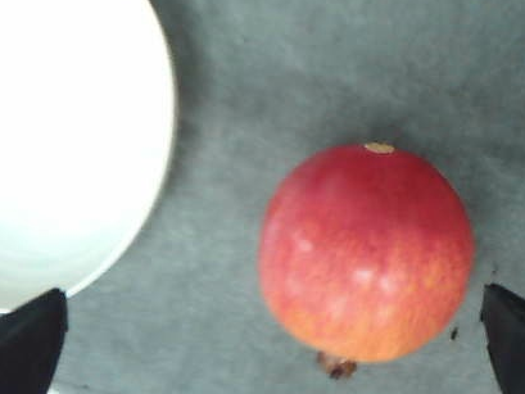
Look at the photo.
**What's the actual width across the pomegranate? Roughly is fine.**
3 inches

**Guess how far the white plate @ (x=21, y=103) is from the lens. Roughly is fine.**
13 inches

